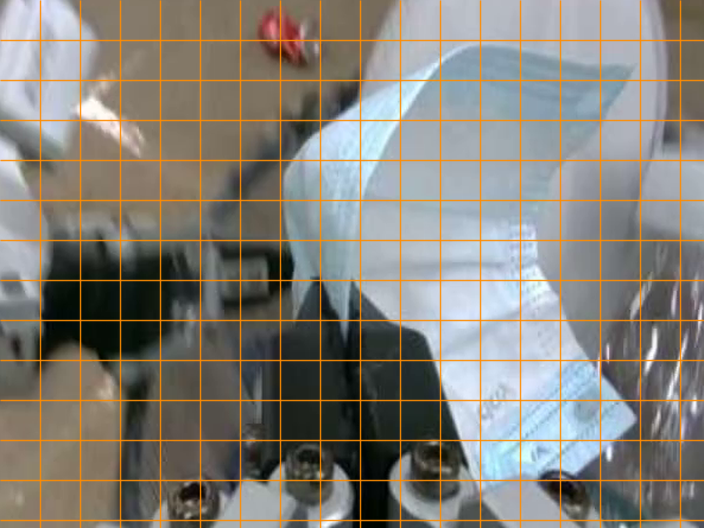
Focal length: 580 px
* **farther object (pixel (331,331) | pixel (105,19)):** Pixel (105,19).
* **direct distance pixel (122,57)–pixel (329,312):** 1318 mm.
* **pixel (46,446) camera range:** 736 mm.
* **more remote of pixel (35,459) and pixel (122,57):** Pixel (122,57).
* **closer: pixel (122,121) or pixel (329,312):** Pixel (329,312).
